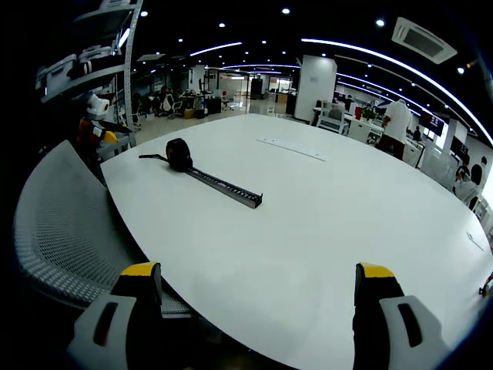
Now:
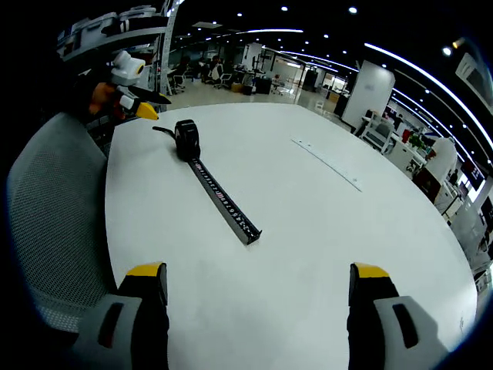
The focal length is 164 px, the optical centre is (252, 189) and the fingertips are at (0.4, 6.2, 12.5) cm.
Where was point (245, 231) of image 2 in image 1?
[251, 199]
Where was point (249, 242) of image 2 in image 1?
[256, 205]
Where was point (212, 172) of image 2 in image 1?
[208, 172]
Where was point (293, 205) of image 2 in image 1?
[277, 179]
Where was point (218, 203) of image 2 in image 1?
[222, 190]
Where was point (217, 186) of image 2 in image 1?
[217, 179]
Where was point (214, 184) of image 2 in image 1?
[214, 179]
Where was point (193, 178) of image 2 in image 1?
[194, 181]
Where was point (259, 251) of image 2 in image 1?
[264, 210]
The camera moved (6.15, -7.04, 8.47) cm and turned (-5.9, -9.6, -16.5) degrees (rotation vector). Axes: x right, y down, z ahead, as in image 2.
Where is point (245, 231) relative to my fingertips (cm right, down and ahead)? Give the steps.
In image 1: (251, 199)
Lens distortion: small
With the camera's turn undone = (251, 199) rotated by (5.9, 9.6, 16.5) degrees = (278, 186)
Disparity in y = 186 - 231 = -45 px
Pixels from centre = 186 - 189 = -3 px
Depth = (focal length · move down - pixels from centre · move ahead) / disparity = (164 · (-7.04) - (-3) · 8.47) / (-45) = (-1154.56 - (-25.41)) / (-45) = -1129.15 / (-45) = 25.1 cm
Right of the camera ≈ -1.1 cm
Down from the camera ≈ 6.7 cm
From the fingertips = (right, down, depth) - fingertips = (-1.1, 6.7, 25.1) - (0.4, 6.2, 12.5) = (-1.5, 0.5, 12.6) cm
Would closing now pinch that exact spot? no
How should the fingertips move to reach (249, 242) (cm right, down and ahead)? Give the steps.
In image 1: (256, 205)
Lens distortion: small
With the camera's turn undone = (256, 205) rotated by (5.9, 9.6, 16.5) degrees = (281, 193)
Disparity in y = 193 - 242 = -49 px
Pixels from centre = 193 - 189 = 4 px
Depth = (focal length · move down - pixels from centre · move ahead) / disparity = (164 · (-7.04) - 4 · 8.47) / (-49) = (-1154.56 - 33.88) / (-49) = -1188.44 / (-49) = 24.3 cm
Right of the camera ≈ -0.3 cm
Down from the camera ≈ 8.2 cm
From the fingertips = (right, down, depth) - fingertips = (-0.3, 8.2, 24.3) - (0.4, 6.2, 12.5) = (-0.7, 2.0, 11.8) cm
Would closing now pinch that exact spot? no
